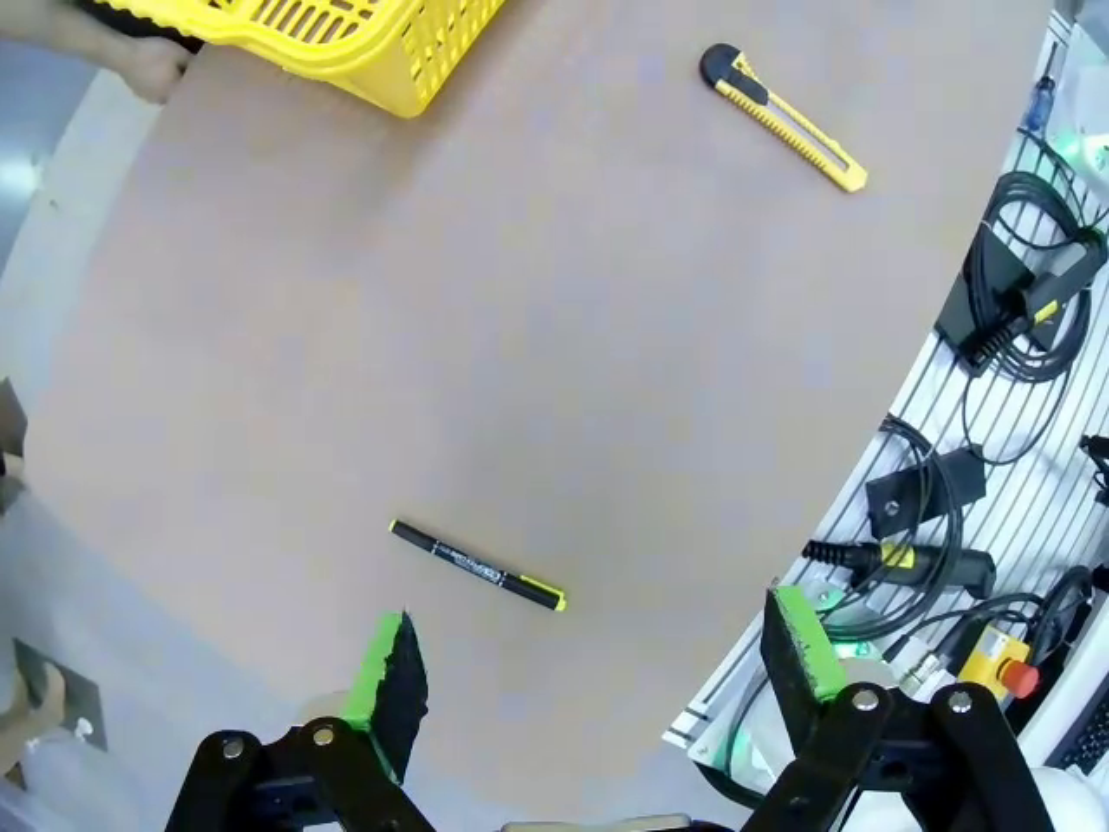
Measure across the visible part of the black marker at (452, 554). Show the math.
Real size: about 13.2 cm
Endpoints: (390, 528), (565, 604)
Size in pixels = sqrt((565 - 390)^2 + (604 - 528)^2) = 191 px
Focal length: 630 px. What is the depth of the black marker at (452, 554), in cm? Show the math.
Distance from the camera = focal length * real size / size in pixels = 630 * 13.2 / 191 = 43.5 cm
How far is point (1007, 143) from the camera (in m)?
0.389
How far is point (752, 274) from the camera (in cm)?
40.4
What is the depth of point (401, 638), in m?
0.124
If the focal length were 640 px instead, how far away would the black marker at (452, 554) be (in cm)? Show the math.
Distance from the camera = focal length * real size / size in pixels = 640 * 13.2 / 191 = 44.2 cm
